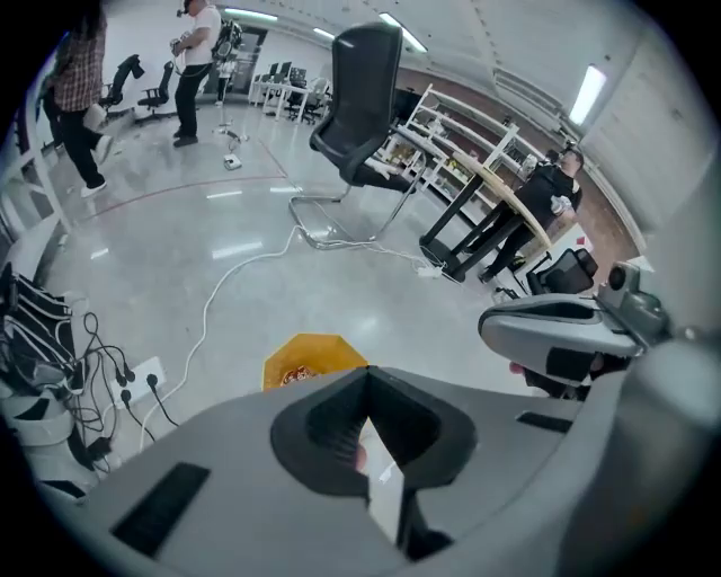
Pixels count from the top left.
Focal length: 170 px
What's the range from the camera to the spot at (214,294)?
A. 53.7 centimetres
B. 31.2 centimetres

A

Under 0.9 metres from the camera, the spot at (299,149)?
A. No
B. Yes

A

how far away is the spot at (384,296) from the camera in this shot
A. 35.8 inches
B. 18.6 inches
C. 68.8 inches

A

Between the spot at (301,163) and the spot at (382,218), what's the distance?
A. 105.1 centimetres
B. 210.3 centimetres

A

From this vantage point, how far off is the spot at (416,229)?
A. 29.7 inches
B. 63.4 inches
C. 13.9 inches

B

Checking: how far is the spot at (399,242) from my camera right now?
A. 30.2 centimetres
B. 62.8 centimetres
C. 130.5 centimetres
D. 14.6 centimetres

C

